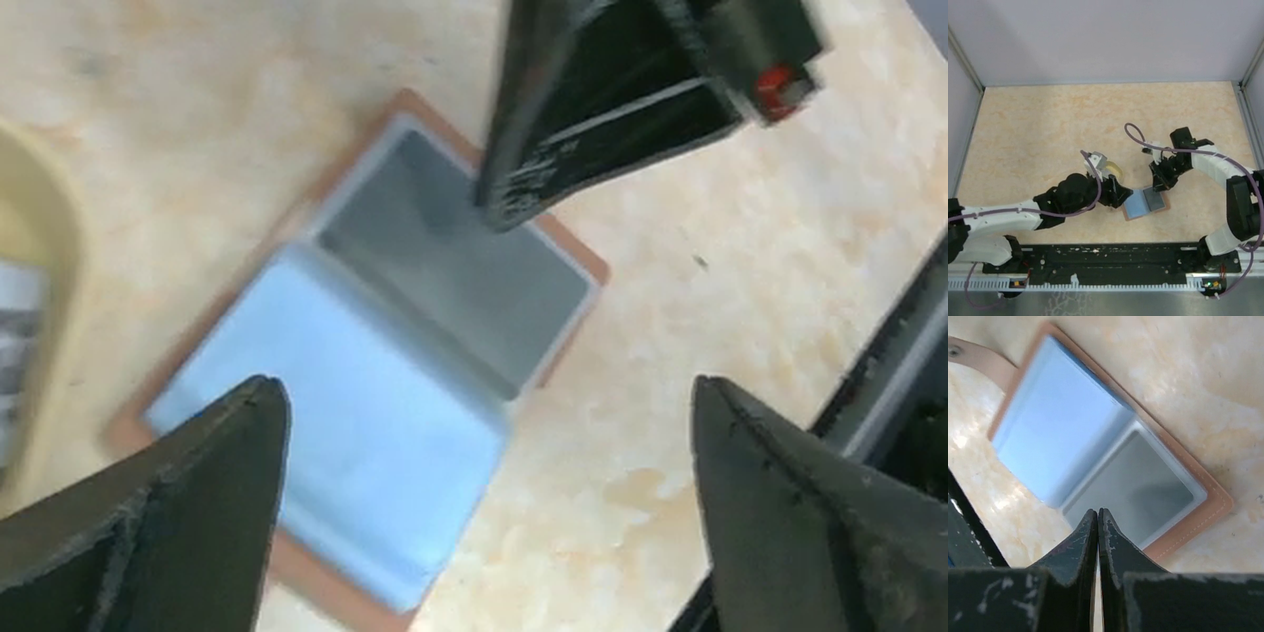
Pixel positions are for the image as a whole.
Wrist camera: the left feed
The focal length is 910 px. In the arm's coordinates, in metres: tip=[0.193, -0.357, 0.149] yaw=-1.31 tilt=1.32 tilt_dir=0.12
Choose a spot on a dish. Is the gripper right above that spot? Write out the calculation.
Dish: pixel (33, 188)
Going straight down, the gripper lands at: (254, 521)
Offset right in the image ≈ -0.074 m
Offset up in the image ≈ 0.077 m
Image right, in the arm's axes = (cos(yaw), sin(yaw)) = (cos(-1.31), sin(-1.31)) = (0.258, -0.966)
Image up, in the arm's axes = (-sin(yaw), cos(yaw)) = (0.966, 0.258)
Move = offset right × image right + offset up × image up = -0.074 × (0.258, -0.966) + 0.077 × (0.966, 0.258) = (0.055, 0.091) m
New position = tip + move = (0.193, -0.357) + (0.055, 0.091) = (0.248, -0.266) m
Length of the move = √(0.055² + 0.091²) = 0.106 m
Lined up (within 0.02 m)? 0.106 ≥ 0.02, so no
